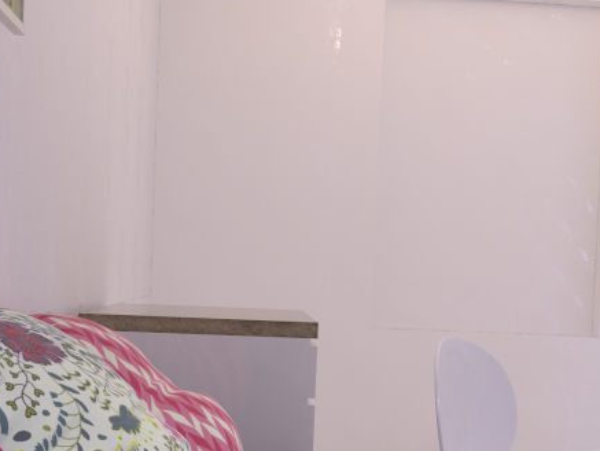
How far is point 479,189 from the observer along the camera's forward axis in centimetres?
657

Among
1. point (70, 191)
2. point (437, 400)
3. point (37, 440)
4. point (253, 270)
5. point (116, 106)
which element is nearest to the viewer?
point (37, 440)

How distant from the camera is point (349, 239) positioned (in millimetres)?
6396

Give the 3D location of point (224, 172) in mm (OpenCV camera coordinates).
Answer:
(-387, -268, 6381)

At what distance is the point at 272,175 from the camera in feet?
21.0

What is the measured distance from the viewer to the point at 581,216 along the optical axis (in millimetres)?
6594

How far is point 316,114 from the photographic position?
641 cm

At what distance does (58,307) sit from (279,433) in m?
0.69

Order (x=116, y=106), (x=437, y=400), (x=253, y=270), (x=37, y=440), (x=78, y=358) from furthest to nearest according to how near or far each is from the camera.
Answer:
1. (x=253, y=270)
2. (x=116, y=106)
3. (x=437, y=400)
4. (x=78, y=358)
5. (x=37, y=440)

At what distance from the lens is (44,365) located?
4.92ft

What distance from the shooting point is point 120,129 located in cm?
468

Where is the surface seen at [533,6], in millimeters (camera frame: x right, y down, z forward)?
(1258, -1173, 6620)

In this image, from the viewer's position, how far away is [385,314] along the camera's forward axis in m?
6.53

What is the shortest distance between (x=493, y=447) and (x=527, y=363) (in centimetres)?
358

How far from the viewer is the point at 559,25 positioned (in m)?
6.62

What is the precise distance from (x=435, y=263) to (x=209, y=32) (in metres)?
1.69

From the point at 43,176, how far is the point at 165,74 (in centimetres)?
346

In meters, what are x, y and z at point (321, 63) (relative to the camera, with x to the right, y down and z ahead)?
(0.12, -0.83, 6.42)

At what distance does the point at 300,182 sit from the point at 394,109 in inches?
26.2

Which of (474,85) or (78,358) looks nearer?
(78,358)

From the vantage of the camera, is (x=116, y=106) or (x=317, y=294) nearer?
(x=116, y=106)

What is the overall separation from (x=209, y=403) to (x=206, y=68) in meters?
4.31

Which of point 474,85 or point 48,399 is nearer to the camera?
point 48,399
